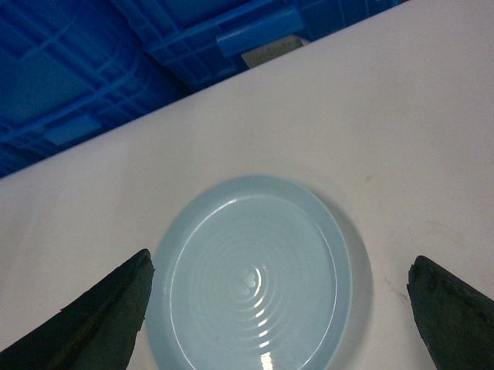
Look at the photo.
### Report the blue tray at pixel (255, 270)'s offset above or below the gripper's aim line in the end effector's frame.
Down by 4.5 inches

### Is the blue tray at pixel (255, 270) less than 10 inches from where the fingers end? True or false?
True

